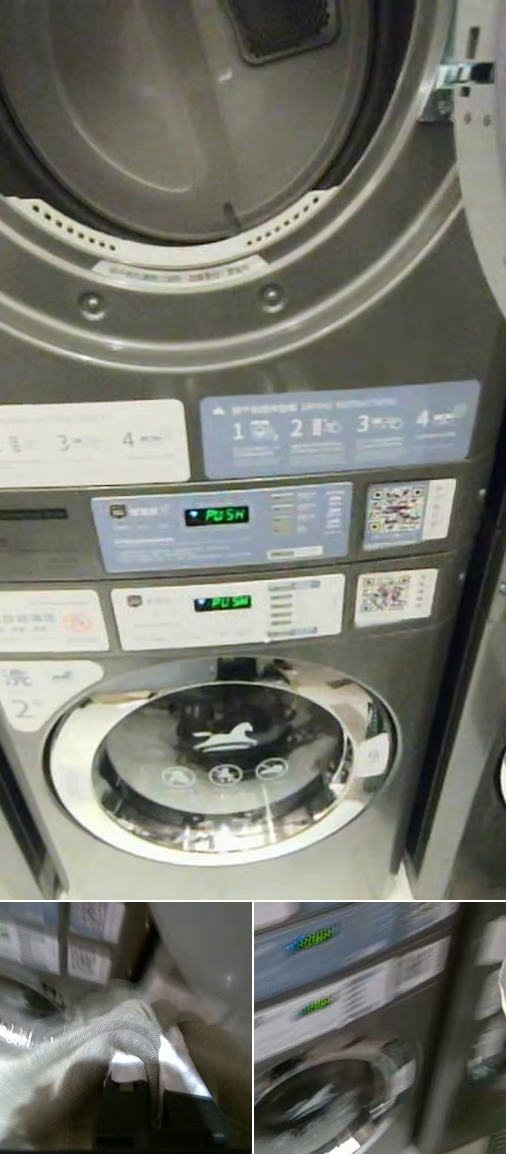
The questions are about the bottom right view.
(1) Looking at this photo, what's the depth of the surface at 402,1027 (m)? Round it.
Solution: 0.88
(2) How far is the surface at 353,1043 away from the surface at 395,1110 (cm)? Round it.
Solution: 35
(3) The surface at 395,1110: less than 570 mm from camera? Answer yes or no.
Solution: no
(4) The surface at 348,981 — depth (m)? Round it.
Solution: 0.68
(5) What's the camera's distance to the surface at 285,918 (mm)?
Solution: 522
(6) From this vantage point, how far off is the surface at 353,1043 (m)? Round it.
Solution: 0.82
